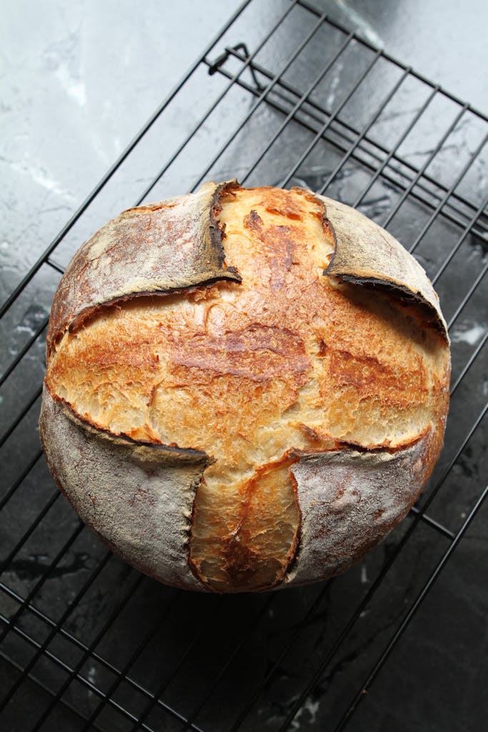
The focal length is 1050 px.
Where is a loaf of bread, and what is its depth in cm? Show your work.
Pixel: (245, 386)
Edges: (69, 497), (424, 271)
Size in the image = √((424 - 69)² + (497 - 271)²) = 421 px
Actual size ≈ 22.0 cm
Depth = focal length · actual size / size in the image = 1050 · 22.0 / 421 = 54.9 cm
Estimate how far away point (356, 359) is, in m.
0.548
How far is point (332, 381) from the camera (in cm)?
54.0
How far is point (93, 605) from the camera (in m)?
0.711
